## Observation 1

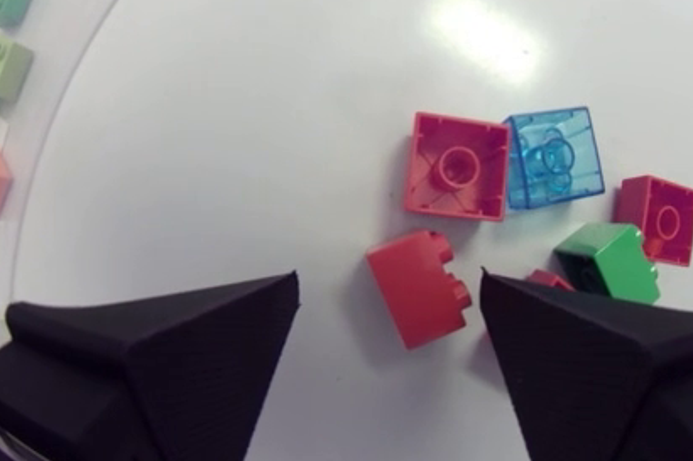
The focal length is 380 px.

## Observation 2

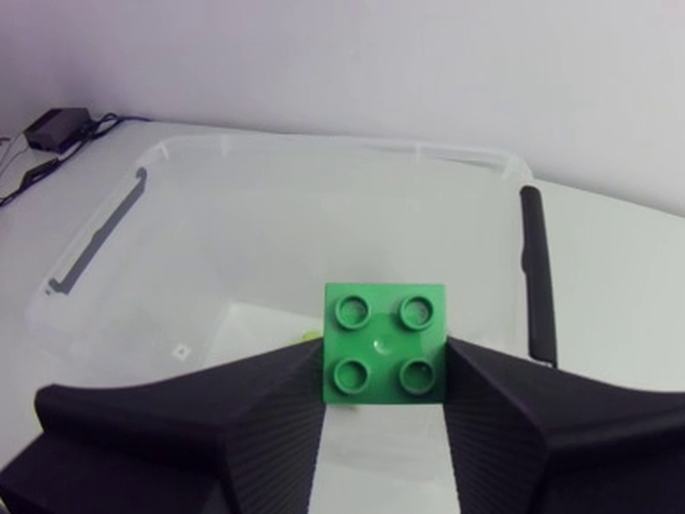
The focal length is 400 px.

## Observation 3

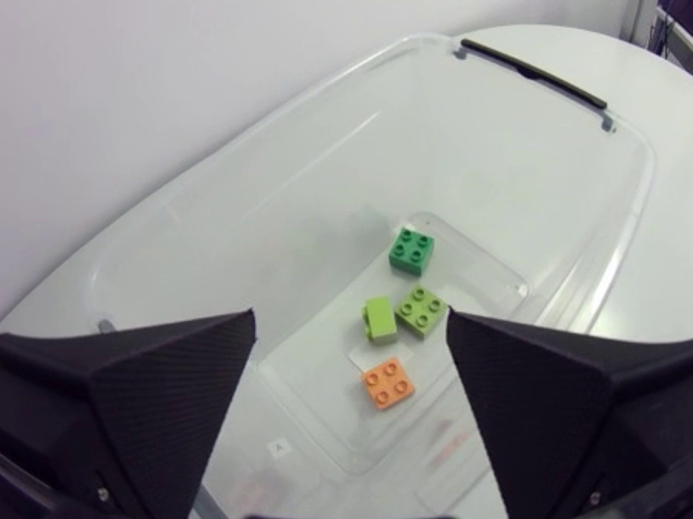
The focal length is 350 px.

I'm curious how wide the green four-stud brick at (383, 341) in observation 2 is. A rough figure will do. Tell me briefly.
Probably around 30 mm.

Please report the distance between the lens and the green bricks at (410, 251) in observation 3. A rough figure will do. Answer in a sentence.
The depth is 303 mm.

